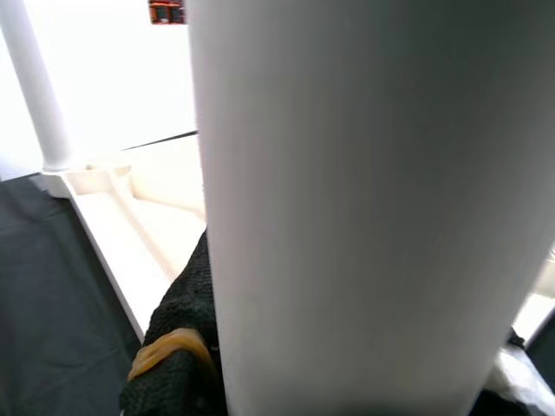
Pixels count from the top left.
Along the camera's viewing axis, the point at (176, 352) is 6.2 cm out.
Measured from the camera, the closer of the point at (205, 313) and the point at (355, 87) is the point at (355, 87).
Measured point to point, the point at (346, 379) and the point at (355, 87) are 4.7 cm apart.
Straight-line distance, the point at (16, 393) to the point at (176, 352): 21.7 cm.
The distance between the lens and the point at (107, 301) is 26.9 cm.
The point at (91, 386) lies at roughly 21.2 cm from the camera.
